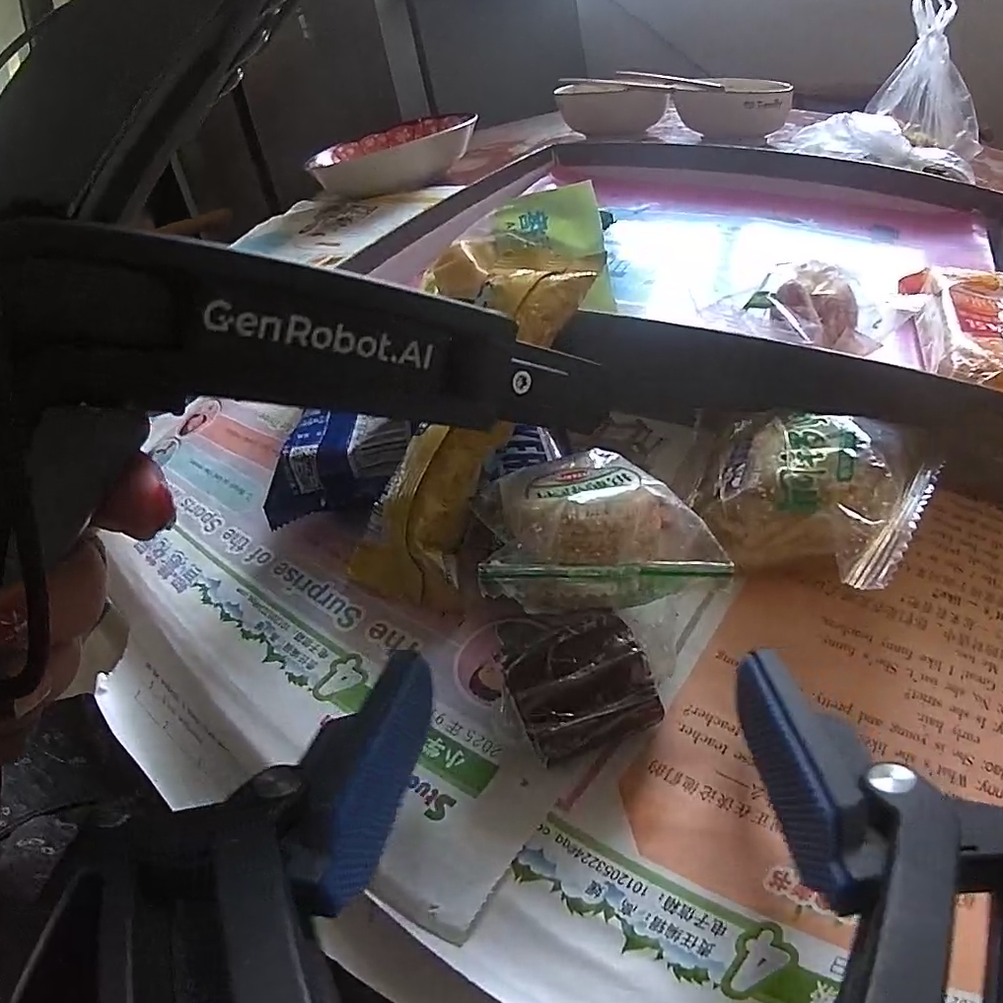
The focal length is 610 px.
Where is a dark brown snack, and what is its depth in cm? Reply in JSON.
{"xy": [580, 683], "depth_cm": 11.6}
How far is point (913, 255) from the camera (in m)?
0.26
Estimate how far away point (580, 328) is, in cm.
18.8
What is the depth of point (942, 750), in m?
0.11
